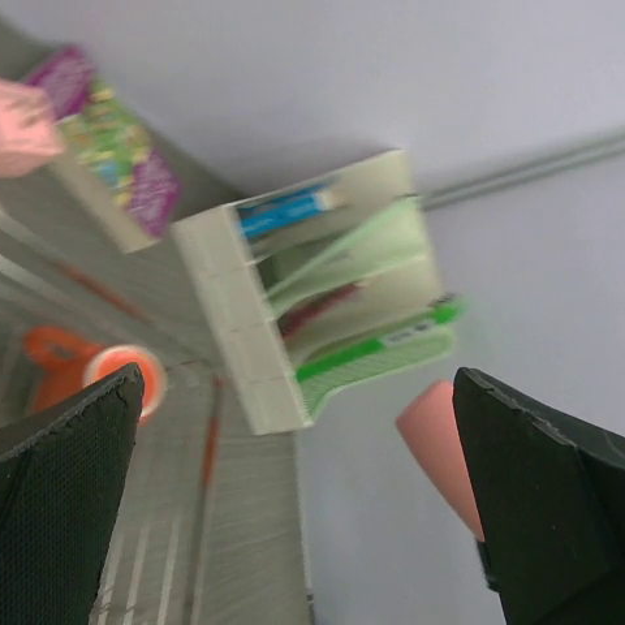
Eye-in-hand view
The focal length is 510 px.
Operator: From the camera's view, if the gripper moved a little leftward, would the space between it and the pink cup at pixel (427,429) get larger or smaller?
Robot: larger
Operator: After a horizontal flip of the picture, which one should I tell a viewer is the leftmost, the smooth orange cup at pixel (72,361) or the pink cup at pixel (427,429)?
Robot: the pink cup
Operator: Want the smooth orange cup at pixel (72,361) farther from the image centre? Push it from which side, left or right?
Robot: right
